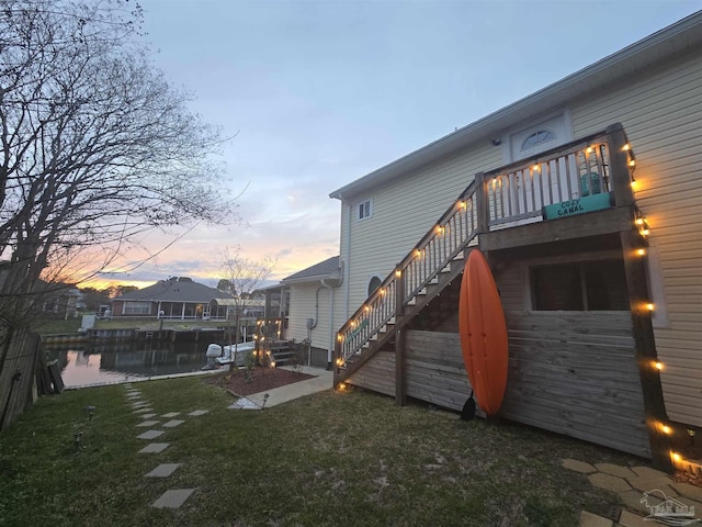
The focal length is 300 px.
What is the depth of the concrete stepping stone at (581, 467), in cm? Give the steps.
Edges: (561, 462), (596, 470)
Physical size ≈ 38.7 cm
Size in pixels = √((596 − 561)² + (470 − 462)²) = 36 px
Distance from the camera = focal length × physical size / size in pixels = 300 × 38.7 / 36 = 322.5 cm
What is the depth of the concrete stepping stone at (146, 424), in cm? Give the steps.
Edges: (136, 425), (159, 422)
Physical size ≈ 37.9 cm
Size in pixels = √((159 − 136)² + (425 − 422)²) = 23 px
Distance from the camera = focal length × physical size / size in pixels = 300 × 37.9 / 23 = 494.3 cm
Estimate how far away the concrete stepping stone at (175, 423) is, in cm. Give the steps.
Edges: (162, 424), (183, 422)
Physical size ≈ 33.3 cm
Size in pixels = √((183 − 162)² + (424 − 422)²) = 21 px
Distance from the camera = focal length × physical size / size in pixels = 300 × 33.3 / 21 = 475.7 cm
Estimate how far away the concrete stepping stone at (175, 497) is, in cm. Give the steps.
Edges: (152, 505), (194, 489)
Physical size ≈ 40.8 cm
Size in pixels = √((194 − 152)² + (505 − 489)²) = 45 px
Distance from the camera = focal length × physical size / size in pixels = 300 × 40.8 / 45 = 272.0 cm
